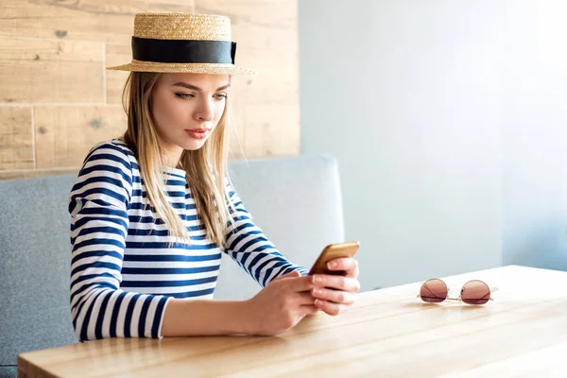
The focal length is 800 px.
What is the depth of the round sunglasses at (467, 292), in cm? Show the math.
Opposite edges: (419, 290), (491, 292)
True size ≈ 13.0 cm
Size in the image = sqrt((491 - 419)^2 + (292 - 290)^2) = 72 px
Distance = focal length * true size / size in the image = 800 * 13.0 / 72 = 144.4 cm
